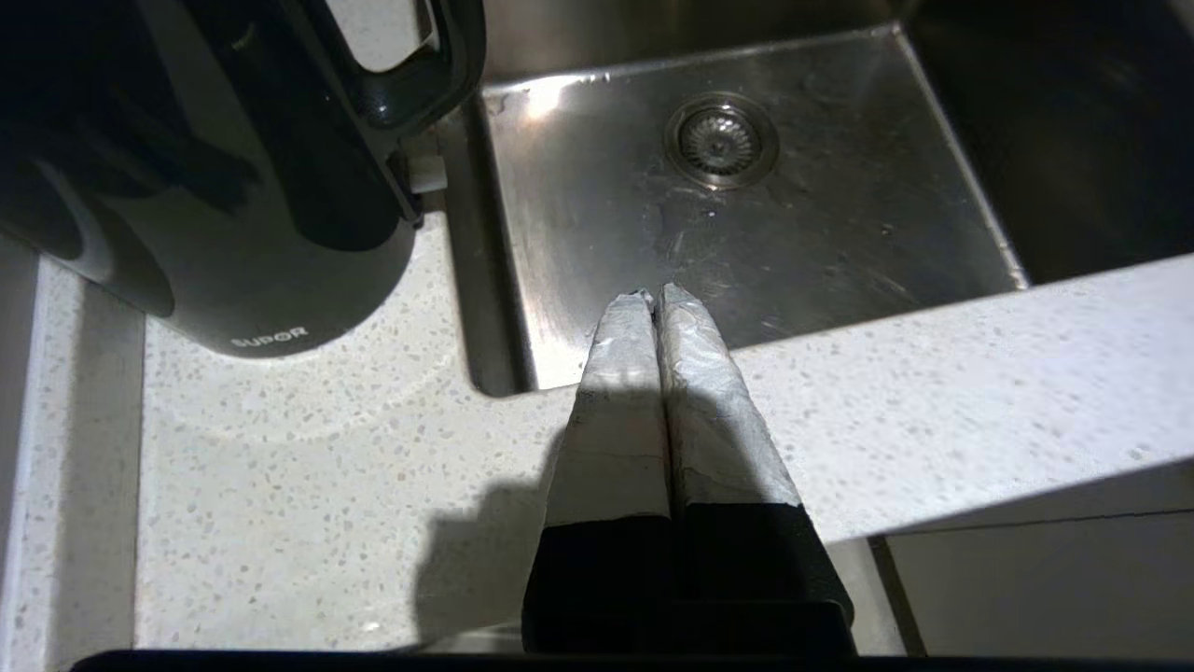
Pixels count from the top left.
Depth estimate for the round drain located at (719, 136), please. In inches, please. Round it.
24 inches
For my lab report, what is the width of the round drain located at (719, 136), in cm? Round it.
11 centimetres
